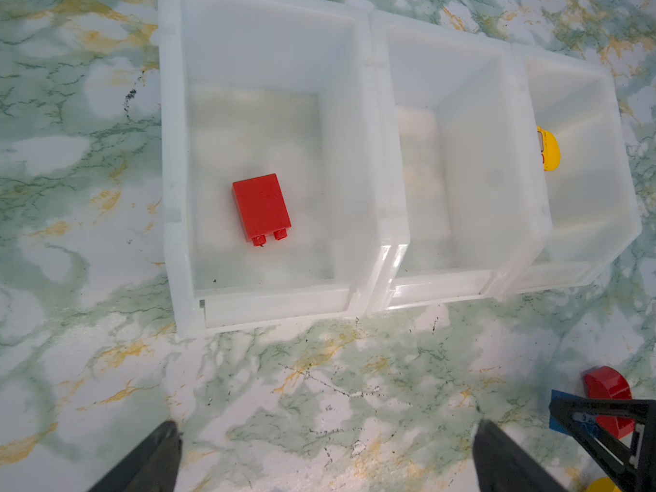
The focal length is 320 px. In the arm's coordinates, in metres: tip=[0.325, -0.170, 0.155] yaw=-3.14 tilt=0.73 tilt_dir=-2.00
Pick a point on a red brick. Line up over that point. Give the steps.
Red brick: at (262, 208)
Going straight down, the gripper lands at: (249, 368)
Gap right in the picture ≈ 0.001 m
Gap up in the picture ≈ 0.103 m
Picture right, in the arm's axes = (cos(yaw), sin(yaw)) = (cos(-3.14), sin(-3.14)) = (-1.000, -0.002)
Picture up, in the arm's axes = (-sin(yaw), cos(yaw)) = (0.002, -1.000)
Move = gap right × picture right + gap up × picture up = 0.001 × (-1.000, -0.002) + 0.103 × (0.002, -1.000) = (-0.001, -0.103) m
Goal = tip + move = (0.325, -0.170) + (-0.001, -0.103) = (0.324, -0.273) m
Distance to move = √((-0.001)² + (-0.103)²) = 0.103 m
Lined up already (within 0.02 m)? 0.103 ≥ 0.02, so no
